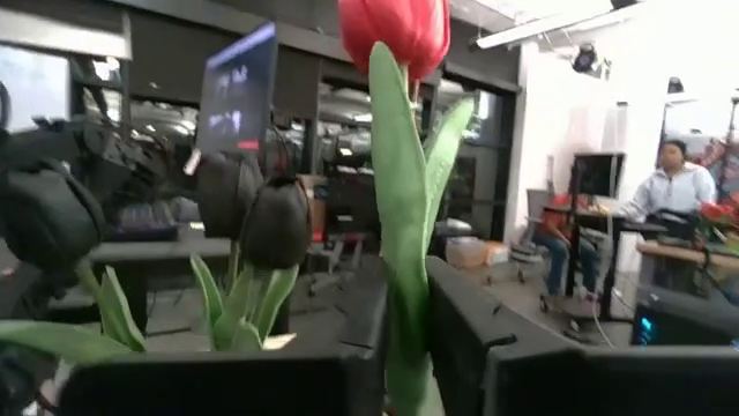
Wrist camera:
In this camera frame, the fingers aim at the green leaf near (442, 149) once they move up.
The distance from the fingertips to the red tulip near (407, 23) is 7.7cm.
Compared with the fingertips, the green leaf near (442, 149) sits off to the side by 0.9cm right.
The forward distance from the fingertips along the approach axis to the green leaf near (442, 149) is 1.4cm.
